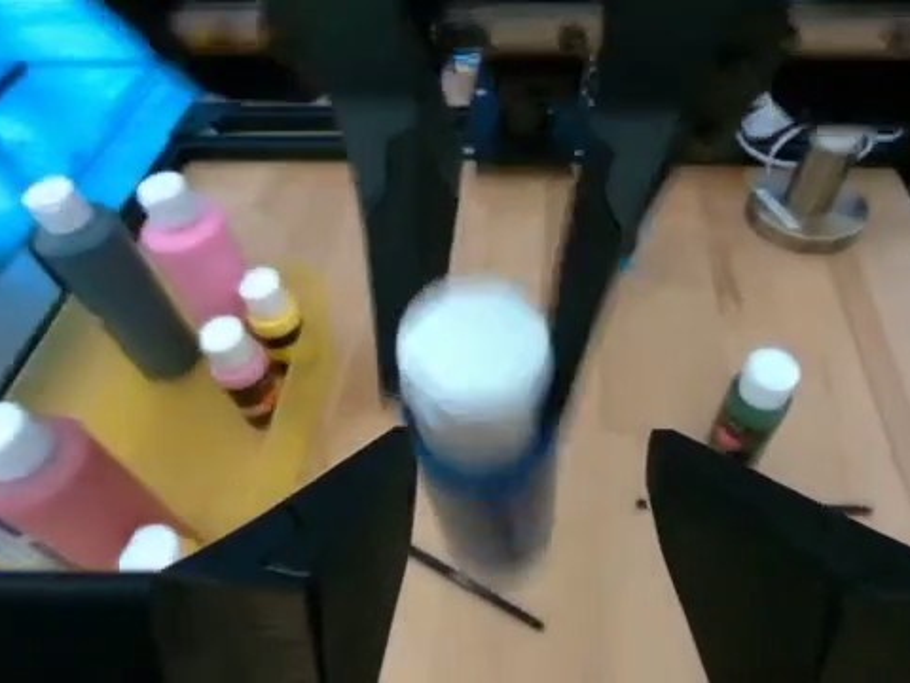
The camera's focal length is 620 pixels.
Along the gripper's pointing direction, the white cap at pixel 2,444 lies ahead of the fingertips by 12.5cm.
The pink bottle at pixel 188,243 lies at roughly 36.3cm from the camera.
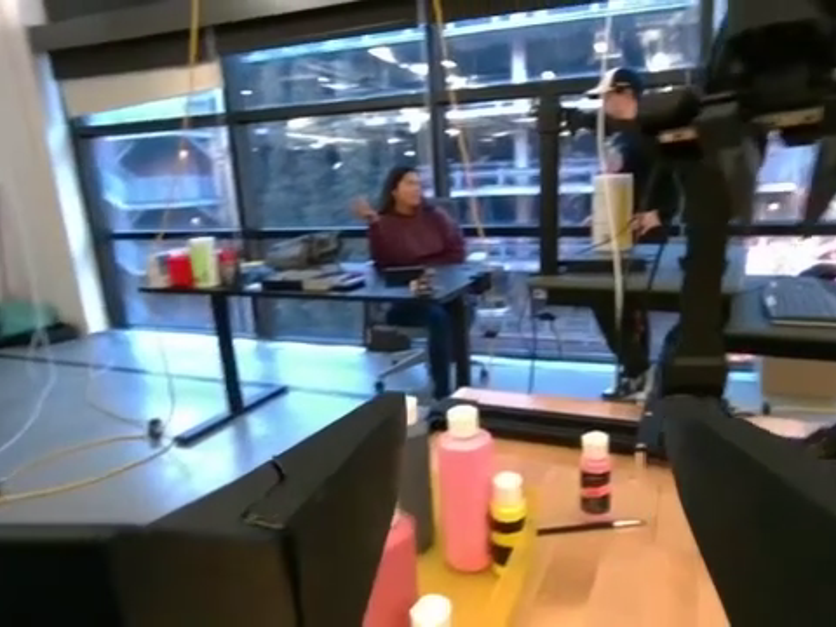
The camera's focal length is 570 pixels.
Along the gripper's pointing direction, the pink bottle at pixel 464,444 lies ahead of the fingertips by 36.0cm.
